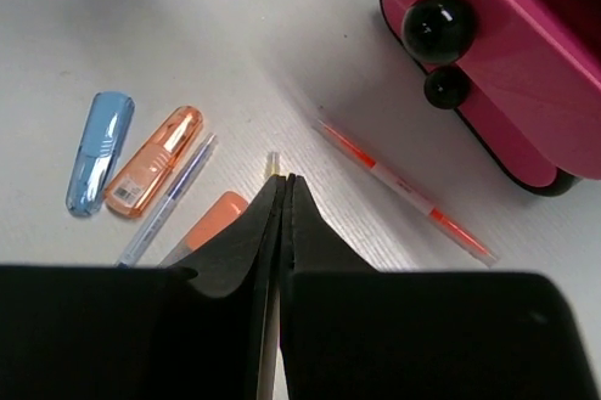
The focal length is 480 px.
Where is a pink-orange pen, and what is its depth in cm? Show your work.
Location: (386, 176)
Edge pixels: (318, 122), (494, 263)
Apparent span = sqrt((494 - 318)**2 + (263 - 122)**2) = 226 px
Real span ~ 15.3 cm
Depth = focal length * real span / apparent span = 480 * 15.3 / 226 = 32.5 cm
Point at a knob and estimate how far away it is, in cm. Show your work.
Location: (441, 23)
Edge pixels: (403, 29), (475, 29)
Apparent span = 475 - 403 = 72 px
Real span ~ 2.9 cm
Depth = focal length * real span / apparent span = 480 * 2.9 / 72 = 19.3 cm
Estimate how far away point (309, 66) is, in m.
0.365
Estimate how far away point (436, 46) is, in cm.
19.6
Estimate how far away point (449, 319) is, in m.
0.032
